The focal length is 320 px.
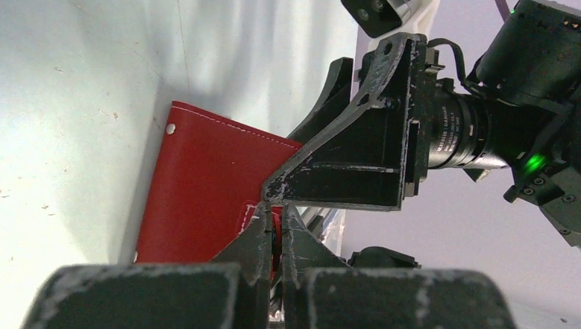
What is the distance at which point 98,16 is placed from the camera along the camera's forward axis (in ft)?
0.447

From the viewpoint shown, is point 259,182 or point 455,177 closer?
point 259,182

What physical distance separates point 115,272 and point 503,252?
74.1 cm

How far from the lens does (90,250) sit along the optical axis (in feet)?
0.495

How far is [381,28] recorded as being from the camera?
0.236m

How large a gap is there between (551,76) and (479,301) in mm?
227

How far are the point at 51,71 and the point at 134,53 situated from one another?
42mm

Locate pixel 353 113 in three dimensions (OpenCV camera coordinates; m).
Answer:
(0.035, -0.028, 0.182)

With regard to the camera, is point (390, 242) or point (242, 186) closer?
point (242, 186)

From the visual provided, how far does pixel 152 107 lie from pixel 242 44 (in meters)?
0.099

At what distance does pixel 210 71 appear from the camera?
21.2 centimetres

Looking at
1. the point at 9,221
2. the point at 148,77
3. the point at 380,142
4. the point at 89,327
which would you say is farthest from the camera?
the point at 380,142

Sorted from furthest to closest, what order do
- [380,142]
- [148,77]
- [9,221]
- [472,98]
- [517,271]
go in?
[517,271]
[472,98]
[380,142]
[148,77]
[9,221]

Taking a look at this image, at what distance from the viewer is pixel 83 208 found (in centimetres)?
14.4

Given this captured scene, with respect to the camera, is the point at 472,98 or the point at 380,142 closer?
the point at 380,142

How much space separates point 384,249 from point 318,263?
1.179 ft

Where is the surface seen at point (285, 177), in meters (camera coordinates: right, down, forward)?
(-0.003, 0.007, 0.180)

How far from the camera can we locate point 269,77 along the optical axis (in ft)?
0.958

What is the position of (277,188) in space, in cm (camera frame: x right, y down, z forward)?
(-0.8, 1.3, 17.9)

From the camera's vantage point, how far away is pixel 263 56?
0.904 feet

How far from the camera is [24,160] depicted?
0.119m

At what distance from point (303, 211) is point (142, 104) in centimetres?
32.1

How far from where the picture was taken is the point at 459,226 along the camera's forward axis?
64.2cm
